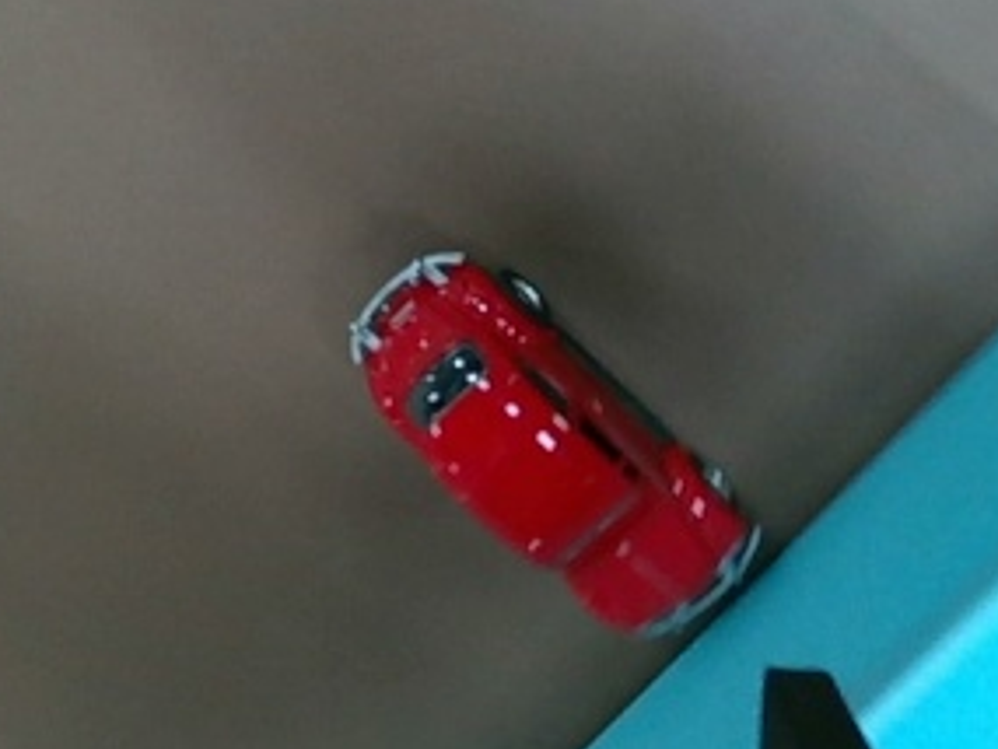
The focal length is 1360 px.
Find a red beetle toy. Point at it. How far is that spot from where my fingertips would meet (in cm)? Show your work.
Where the fingertips would meet: pixel (374, 701), depth ≈ 16.4 cm
Red beetle toy: pixel (520, 421), depth ≈ 31.0 cm
Ahead = object depth − fingertip depth = 31.0 − 16.4 = 14.6 cm
Right of the fingertips ≈ 2.4 cm
Down from the fingertips ≈ -1.1 cm
Total distance = √(ahead² + right² + down²) = √(14.6² + 2.4² + (-1.1)²) = 14.8 cm
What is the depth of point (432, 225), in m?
0.343
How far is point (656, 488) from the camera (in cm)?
32.2
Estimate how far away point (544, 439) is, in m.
0.310
